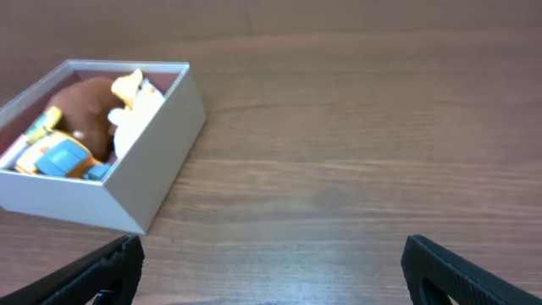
<question>Is the brown soft toy inside 900 millimeters of the manipulator's finger tips? Reply YES or NO.</question>
<answer>YES</answer>
